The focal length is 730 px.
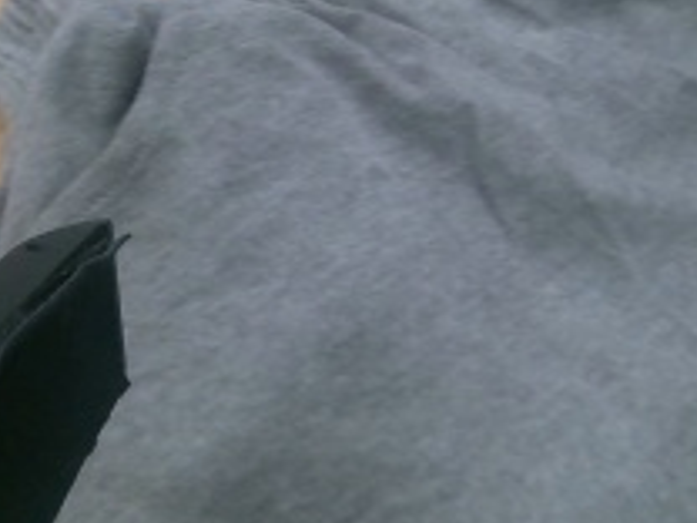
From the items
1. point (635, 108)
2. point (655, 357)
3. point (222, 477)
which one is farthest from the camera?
point (635, 108)

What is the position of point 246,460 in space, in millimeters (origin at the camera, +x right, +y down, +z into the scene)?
(-20, 38, 143)

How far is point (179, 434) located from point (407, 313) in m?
0.05

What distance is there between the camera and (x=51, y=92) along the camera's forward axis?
17.8 cm

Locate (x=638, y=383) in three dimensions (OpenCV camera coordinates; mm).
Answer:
(73, 30, 186)

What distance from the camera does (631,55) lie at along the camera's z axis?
0.728 feet

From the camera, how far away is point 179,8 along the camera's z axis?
0.605 ft

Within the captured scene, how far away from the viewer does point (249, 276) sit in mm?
159

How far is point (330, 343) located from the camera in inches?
6.00

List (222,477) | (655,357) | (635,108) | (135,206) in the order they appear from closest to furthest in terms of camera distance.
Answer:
1. (222,477)
2. (135,206)
3. (655,357)
4. (635,108)

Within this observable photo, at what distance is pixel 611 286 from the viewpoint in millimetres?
200

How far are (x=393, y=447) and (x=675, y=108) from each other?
0.466 feet

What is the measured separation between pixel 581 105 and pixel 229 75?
10.8cm

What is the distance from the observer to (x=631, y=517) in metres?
0.16

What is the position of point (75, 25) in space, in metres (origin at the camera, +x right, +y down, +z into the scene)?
(-0.070, -0.061, 0.181)

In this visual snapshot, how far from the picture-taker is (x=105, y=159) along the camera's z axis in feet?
0.56

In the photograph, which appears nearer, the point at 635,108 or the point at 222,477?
the point at 222,477

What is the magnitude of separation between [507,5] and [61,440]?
205 millimetres

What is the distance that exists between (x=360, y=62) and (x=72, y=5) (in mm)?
77

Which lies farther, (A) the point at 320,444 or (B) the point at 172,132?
(B) the point at 172,132

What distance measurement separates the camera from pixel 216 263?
0.16 m

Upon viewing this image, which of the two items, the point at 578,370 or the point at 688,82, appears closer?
the point at 578,370

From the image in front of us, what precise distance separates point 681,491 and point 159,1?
176 millimetres
